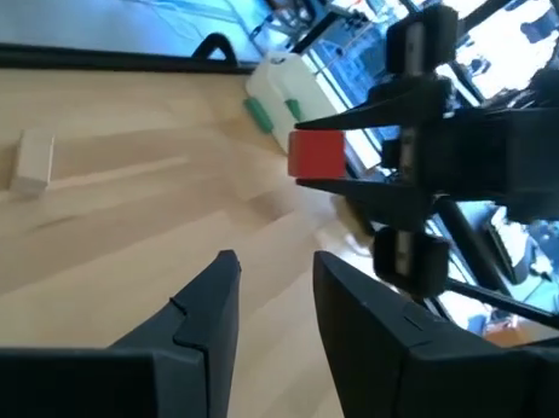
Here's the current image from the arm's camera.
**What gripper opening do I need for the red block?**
3.4 cm

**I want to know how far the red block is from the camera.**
24.0 cm

